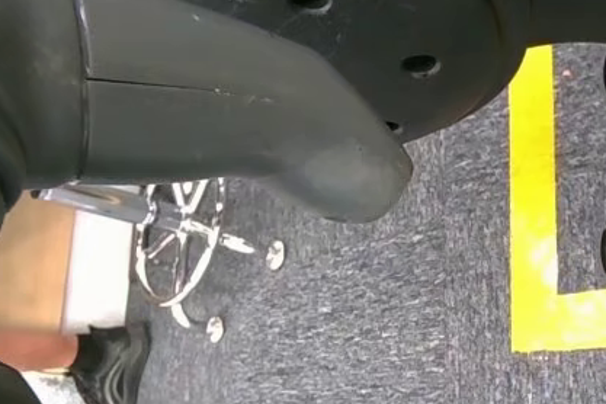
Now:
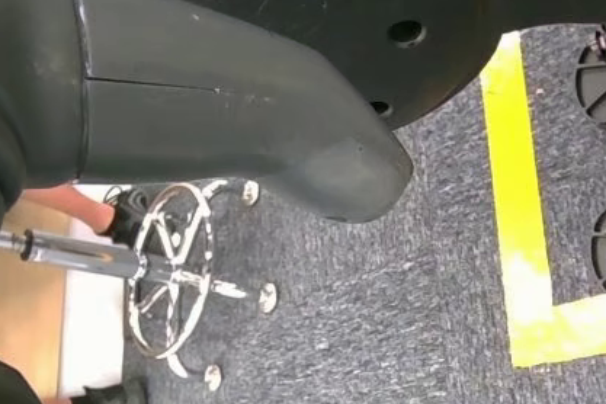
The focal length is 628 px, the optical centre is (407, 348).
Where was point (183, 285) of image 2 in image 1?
[192, 235]
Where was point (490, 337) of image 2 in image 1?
[492, 319]
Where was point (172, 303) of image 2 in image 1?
[179, 251]
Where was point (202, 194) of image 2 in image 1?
hidden
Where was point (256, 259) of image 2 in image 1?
[266, 214]
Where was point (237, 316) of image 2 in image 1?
[243, 270]
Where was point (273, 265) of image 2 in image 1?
[283, 223]
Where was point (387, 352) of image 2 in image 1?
[389, 323]
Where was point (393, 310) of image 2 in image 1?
[398, 281]
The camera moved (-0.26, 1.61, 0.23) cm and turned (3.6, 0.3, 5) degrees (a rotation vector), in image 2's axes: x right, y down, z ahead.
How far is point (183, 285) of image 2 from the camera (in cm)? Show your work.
In image 1: (192, 235)
Lens distortion: small
Corrected for the turn = (192, 235) rotated by (-3.6, -0.3, -5) degrees = (183, 294)
Disparity in y = 294 − 285 = 9 px, too small to triangulate
Estimated depth ≈ 116.0 cm
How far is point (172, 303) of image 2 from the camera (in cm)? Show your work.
In image 1: (179, 251)
Lens distortion: small
Corrected for the turn = (179, 251) rotated by (-3.6, -0.3, -5) degrees = (171, 311)
Disparity in y = 311 − 303 = 8 px, too small to triangulate
Estimated depth ≈ 119.3 cm
